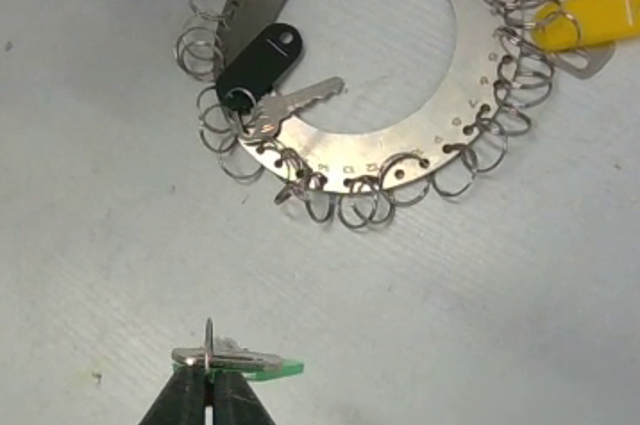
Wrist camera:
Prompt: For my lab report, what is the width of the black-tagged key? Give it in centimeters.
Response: 2.3cm

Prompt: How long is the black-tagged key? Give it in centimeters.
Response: 4.9cm

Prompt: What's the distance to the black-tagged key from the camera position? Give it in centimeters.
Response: 33.1cm

